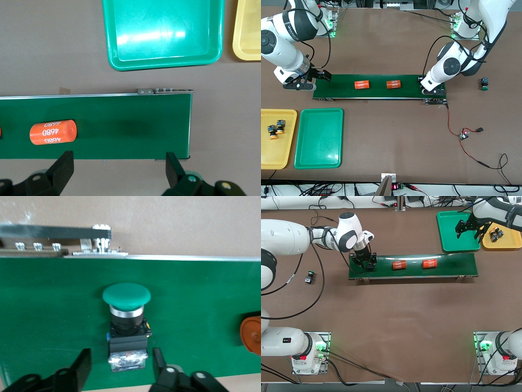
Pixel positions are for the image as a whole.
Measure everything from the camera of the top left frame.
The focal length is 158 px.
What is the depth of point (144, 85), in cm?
39.1
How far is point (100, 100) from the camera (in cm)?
33.3
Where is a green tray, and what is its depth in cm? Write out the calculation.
Position in the image: (163, 64)
Edge pixels: (105, 35), (223, 35)
Size in the image = 223 − 105 = 118 px
Real size ≈ 25.3 cm
Depth = focal length × real size ÷ size in the image = 158 × 25.3 ÷ 118 = 33.9 cm
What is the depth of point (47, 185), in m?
0.098
